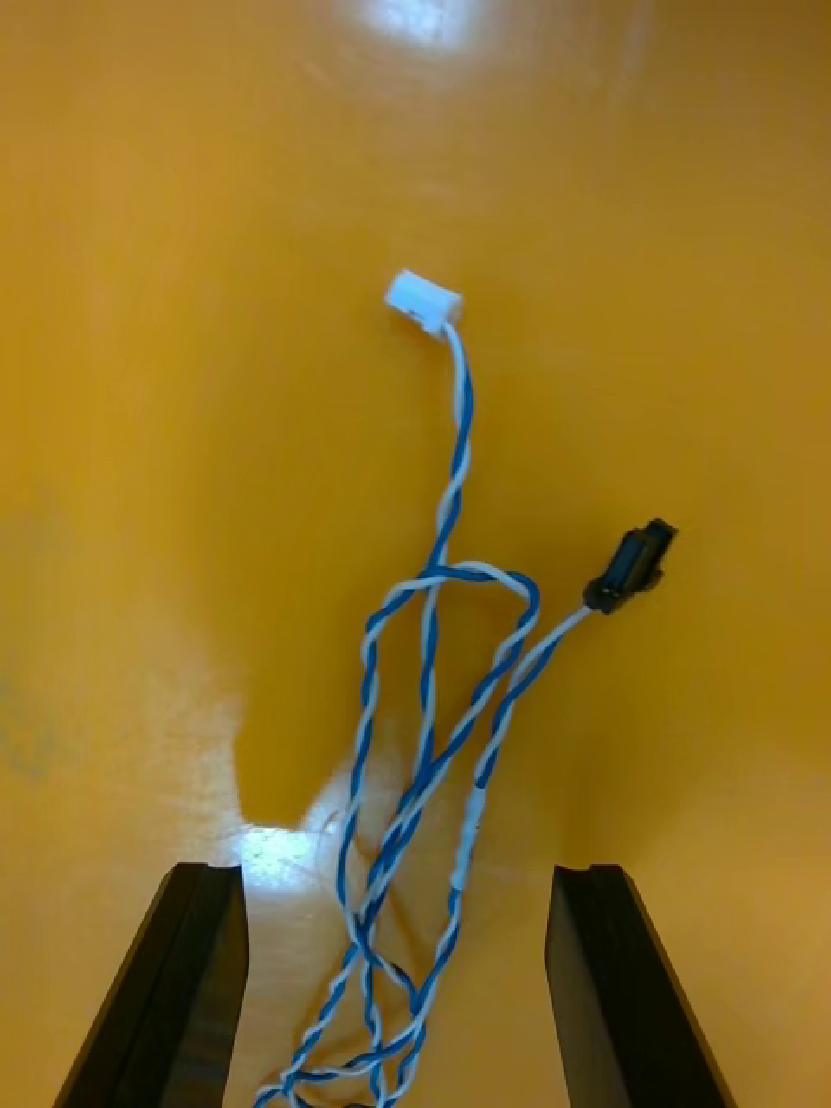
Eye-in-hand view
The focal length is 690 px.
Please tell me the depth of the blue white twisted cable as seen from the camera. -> 0.128m.
